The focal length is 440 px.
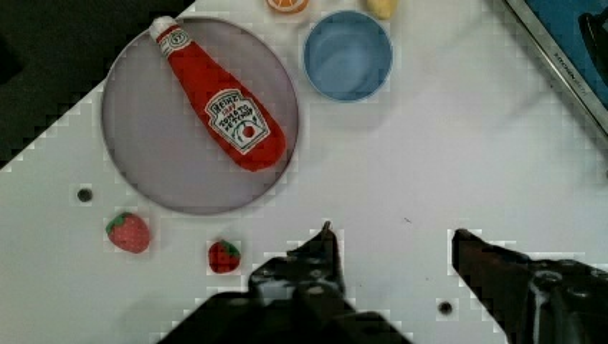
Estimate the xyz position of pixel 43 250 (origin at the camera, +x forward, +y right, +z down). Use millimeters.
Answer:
(582, -350, 109)

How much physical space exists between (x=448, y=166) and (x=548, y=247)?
172mm

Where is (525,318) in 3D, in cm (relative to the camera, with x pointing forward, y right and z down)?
(12.2, 5.9, 4.2)

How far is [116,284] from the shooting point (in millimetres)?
584

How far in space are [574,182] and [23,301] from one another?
0.747 metres

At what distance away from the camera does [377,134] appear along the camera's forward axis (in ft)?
1.944

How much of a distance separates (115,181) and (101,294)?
0.150m

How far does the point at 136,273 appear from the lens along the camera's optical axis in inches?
23.03

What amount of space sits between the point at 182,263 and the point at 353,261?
22.6 cm

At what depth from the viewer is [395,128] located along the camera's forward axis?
0.593 m

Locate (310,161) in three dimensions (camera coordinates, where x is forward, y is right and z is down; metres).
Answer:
(0.591, -0.001, -0.008)

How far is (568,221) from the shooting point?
596 mm

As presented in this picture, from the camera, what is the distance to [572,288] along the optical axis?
0.112 meters

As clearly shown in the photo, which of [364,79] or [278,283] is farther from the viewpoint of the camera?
[364,79]

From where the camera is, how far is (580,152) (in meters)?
0.599

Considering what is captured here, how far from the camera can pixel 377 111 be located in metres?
0.593

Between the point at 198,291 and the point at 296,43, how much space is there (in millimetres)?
354

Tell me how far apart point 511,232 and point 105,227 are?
1.765 ft

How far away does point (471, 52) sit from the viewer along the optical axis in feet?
1.959

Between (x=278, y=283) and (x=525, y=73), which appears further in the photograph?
(x=525, y=73)

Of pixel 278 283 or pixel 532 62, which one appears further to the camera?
pixel 532 62
